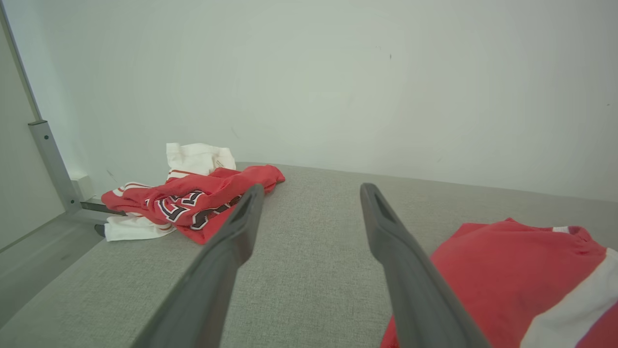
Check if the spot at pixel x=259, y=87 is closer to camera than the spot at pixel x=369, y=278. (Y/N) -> N.
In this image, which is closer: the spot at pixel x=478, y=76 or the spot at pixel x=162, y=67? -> The spot at pixel x=478, y=76 sits closer.
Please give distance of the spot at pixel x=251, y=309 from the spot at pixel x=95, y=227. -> It's about 833 millimetres.
